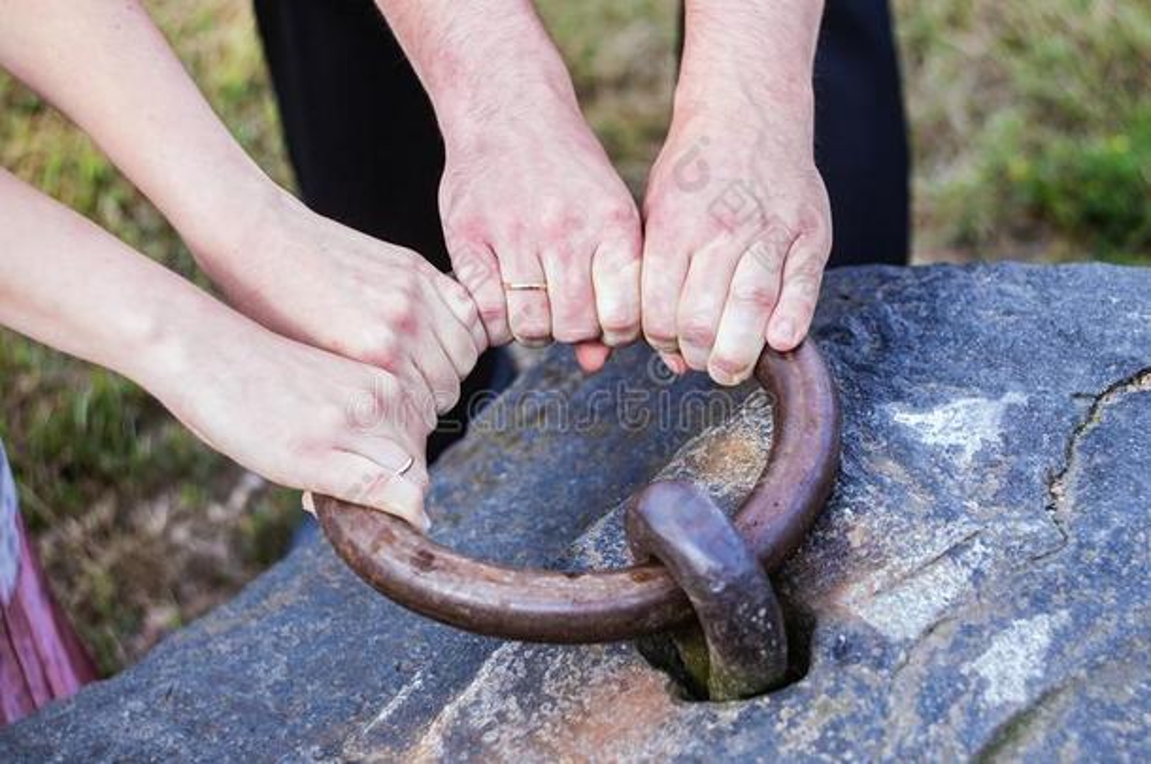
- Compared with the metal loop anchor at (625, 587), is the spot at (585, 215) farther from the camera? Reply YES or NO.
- YES
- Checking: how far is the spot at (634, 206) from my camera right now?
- Around 1157 millimeters
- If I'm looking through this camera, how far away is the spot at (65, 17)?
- Around 1176 millimeters
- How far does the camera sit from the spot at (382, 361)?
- Around 1106 millimeters
